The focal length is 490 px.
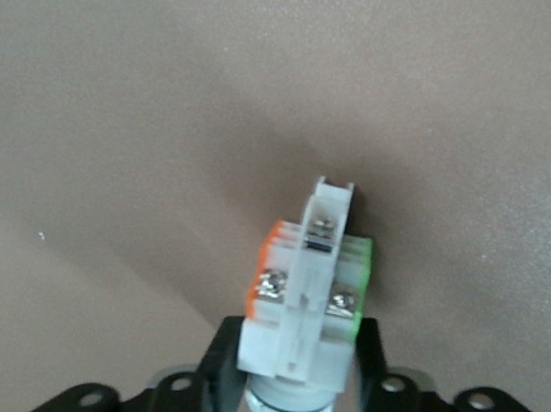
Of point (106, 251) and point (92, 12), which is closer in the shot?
point (92, 12)

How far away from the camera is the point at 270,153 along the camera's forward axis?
0.513 ft

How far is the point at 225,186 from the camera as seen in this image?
6.40 inches

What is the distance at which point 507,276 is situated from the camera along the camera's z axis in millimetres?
153

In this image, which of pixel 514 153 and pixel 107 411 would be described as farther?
pixel 514 153

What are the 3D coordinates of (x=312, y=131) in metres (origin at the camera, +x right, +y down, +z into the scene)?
(0.012, -0.023, 0.152)

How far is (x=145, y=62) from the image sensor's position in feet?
0.511

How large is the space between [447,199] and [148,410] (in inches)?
3.95

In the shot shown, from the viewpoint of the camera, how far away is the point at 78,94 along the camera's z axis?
16.3 cm

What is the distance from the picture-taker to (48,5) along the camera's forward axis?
0.156 m

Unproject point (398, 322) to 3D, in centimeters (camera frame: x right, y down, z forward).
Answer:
(4.2, 3.9, 16.5)

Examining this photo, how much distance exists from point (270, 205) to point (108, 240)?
0.192ft

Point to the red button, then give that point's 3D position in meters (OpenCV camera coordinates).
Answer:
(303, 293), at (0.008, 0.022, 0.130)

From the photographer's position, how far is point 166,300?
0.179 m

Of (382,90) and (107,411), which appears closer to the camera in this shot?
(107,411)

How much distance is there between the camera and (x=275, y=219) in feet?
0.533

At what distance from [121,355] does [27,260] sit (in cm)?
4.8

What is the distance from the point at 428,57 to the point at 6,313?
173 mm
